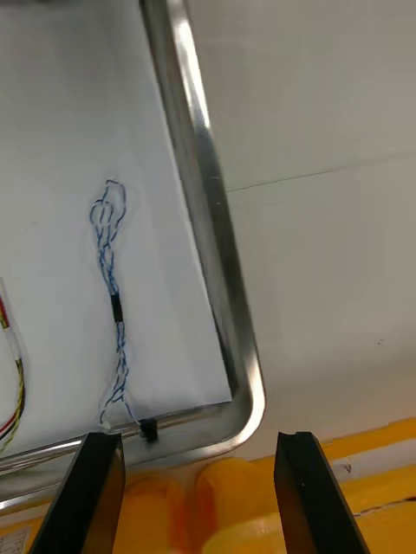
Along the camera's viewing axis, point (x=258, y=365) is 22.9 centimeters out.
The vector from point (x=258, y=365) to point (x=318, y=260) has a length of 9.0 centimeters.
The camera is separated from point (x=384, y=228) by 25.5 centimeters.
